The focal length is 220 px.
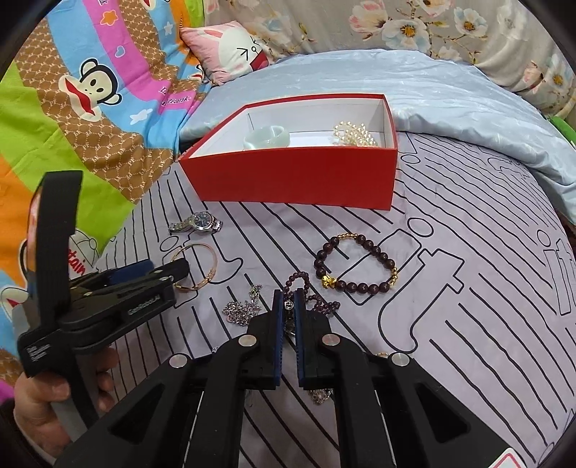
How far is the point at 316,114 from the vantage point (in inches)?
12.06

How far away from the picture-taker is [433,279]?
0.478ft

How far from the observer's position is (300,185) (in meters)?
0.206

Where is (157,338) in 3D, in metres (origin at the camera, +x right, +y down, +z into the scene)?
(-0.119, 0.087, 0.164)

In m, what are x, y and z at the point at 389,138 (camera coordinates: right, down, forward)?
(0.107, -0.111, 0.203)

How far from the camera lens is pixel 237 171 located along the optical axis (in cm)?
21.3

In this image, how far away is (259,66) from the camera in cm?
77.6

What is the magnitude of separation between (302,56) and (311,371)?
1.088 m

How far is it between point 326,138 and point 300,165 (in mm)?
158

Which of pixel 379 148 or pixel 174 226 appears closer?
pixel 379 148

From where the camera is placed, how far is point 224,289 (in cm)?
18.3

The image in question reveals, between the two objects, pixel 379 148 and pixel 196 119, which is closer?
pixel 379 148

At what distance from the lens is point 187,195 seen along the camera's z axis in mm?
288

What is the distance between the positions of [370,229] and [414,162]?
0.131 m

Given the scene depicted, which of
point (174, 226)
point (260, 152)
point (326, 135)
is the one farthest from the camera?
point (326, 135)

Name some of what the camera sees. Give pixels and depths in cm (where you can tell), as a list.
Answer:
- thin purple bead strand (299, 279)
- jade bangle (266, 139)
- red box (295, 180): 20.3 cm
- dark bead bracelet (353, 287)
- silver chain (241, 310)

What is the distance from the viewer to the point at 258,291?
175mm

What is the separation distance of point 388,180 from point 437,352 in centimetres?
14.0
